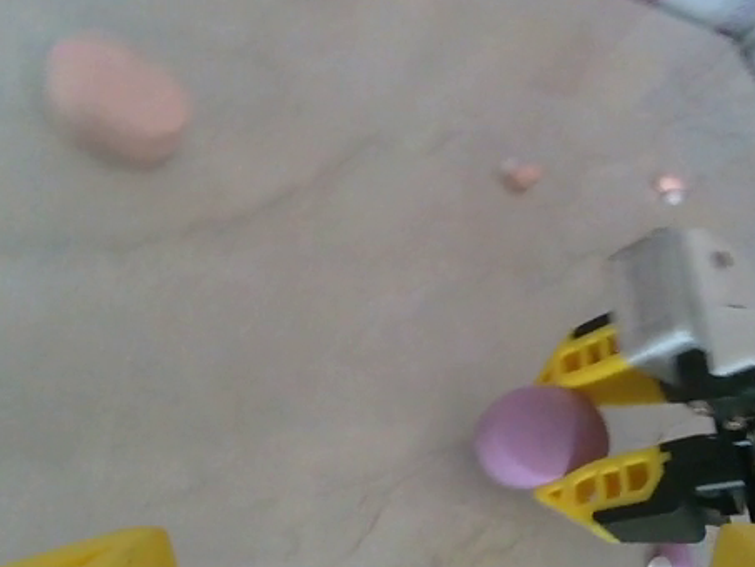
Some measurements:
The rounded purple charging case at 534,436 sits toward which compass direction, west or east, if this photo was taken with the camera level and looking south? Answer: west
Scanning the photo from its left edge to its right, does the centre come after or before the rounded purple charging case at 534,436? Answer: before
